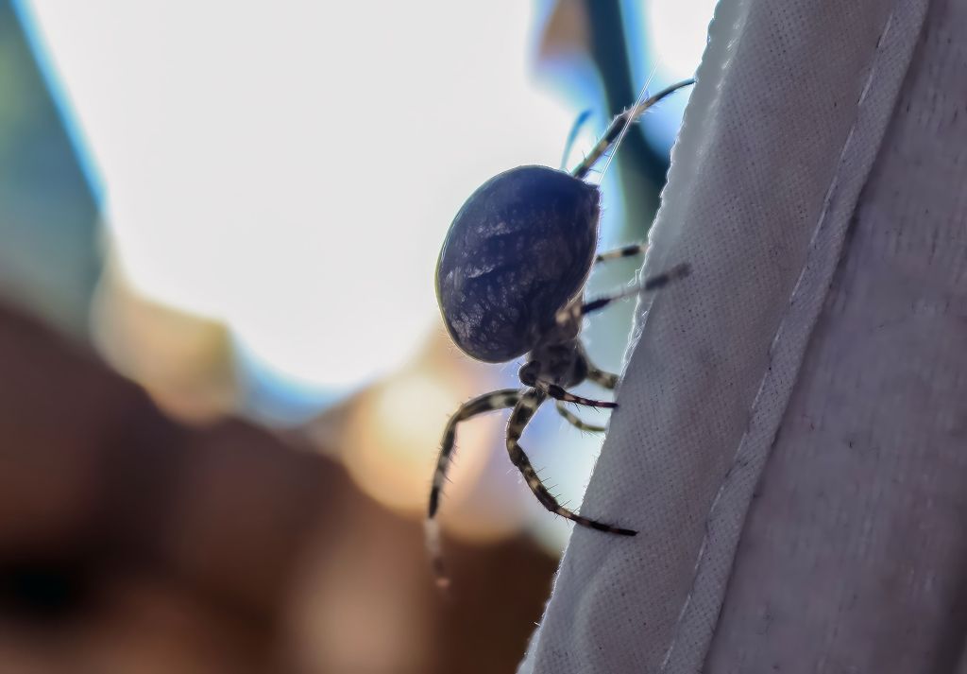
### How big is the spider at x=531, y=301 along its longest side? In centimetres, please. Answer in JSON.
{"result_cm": 2.7}

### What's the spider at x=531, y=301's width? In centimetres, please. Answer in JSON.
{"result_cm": 1.3}

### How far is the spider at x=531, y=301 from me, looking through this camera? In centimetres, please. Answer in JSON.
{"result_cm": 4.6}

